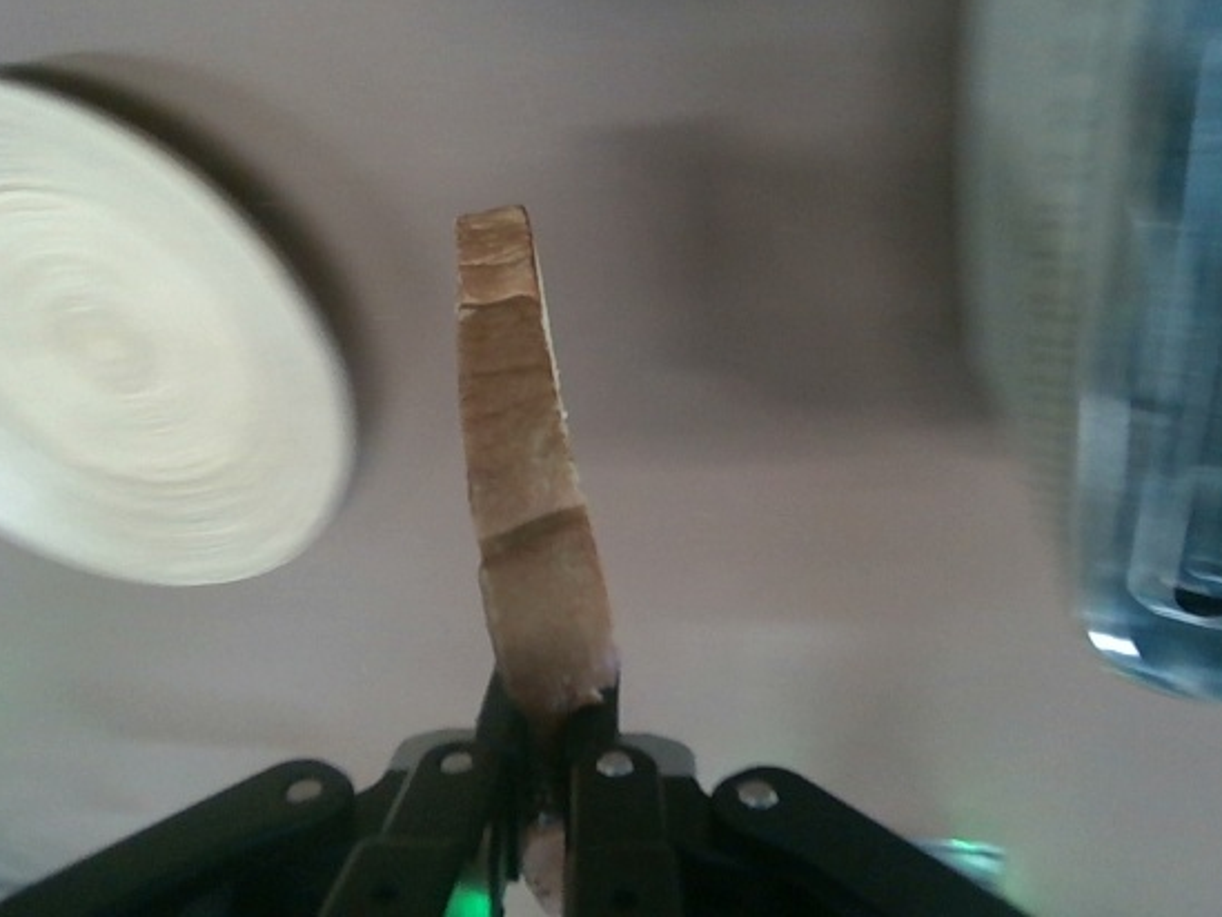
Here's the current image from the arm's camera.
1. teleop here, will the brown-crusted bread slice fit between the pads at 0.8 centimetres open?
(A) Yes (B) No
(B) No
